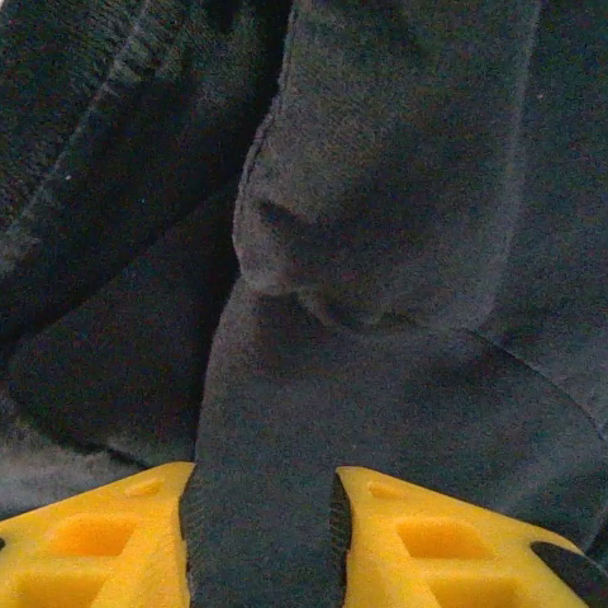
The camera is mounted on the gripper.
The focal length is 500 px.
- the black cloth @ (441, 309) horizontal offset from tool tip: right 4.0 cm
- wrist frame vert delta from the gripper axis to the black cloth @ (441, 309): up 2.1 cm
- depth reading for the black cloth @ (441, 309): 11.5 cm
